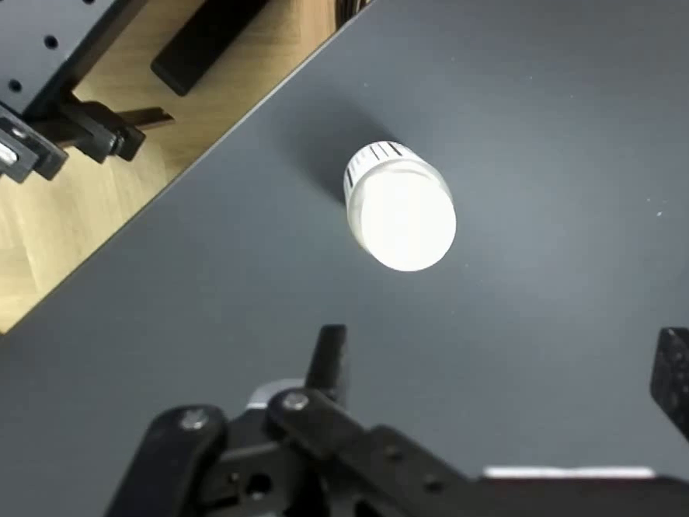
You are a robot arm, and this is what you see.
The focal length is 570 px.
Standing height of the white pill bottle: 111 millimetres.
